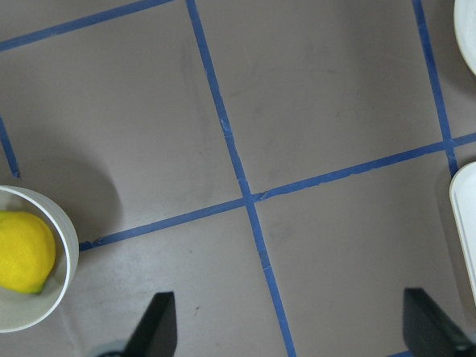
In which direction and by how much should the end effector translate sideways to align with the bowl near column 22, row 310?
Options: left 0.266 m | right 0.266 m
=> left 0.266 m
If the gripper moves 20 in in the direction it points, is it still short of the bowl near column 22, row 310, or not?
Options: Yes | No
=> No
